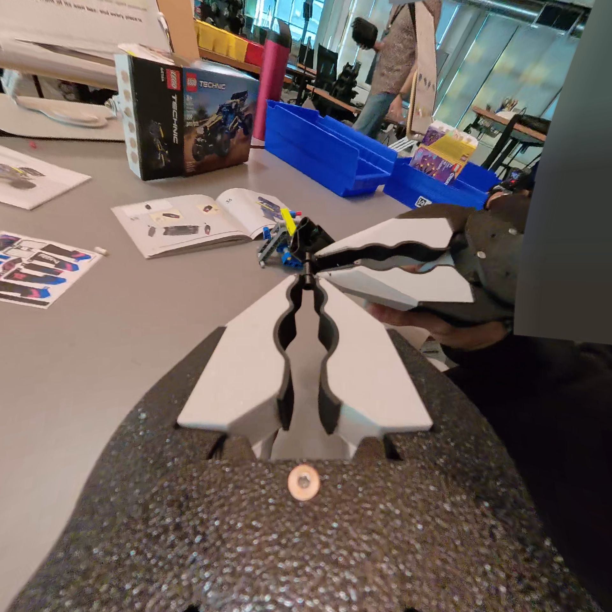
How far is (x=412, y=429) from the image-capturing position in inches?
2.51

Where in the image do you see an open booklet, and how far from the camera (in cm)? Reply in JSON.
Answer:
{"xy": [198, 222], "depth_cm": 32.8}

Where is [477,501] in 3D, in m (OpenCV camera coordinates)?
(0.034, 0.039, 0.051)

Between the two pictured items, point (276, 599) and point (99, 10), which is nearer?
point (276, 599)

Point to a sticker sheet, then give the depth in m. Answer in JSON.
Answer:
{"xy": [30, 268], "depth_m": 0.222}

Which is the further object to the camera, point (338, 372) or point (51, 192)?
point (51, 192)

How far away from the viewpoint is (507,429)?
20.4cm

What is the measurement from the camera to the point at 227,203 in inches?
15.20

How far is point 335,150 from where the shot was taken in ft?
1.807

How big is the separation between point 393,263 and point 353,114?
12.079 feet

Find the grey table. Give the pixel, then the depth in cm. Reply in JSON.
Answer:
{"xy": [132, 314], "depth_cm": 22.2}

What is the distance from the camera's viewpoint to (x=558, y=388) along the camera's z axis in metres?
0.210

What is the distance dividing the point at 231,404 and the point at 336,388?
0.029 m

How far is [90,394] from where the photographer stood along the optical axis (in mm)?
171

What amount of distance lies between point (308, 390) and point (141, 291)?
0.181 m

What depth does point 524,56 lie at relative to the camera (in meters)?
4.588

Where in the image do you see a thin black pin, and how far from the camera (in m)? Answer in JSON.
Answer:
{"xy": [308, 266], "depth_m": 0.152}

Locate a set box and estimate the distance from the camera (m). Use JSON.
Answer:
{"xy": [185, 126], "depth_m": 0.376}

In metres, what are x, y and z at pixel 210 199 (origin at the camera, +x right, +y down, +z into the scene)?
(-0.139, -0.156, 0.376)

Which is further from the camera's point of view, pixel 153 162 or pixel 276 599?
pixel 153 162

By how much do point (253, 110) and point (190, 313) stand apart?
45.7 cm

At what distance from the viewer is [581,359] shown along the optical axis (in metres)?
0.221
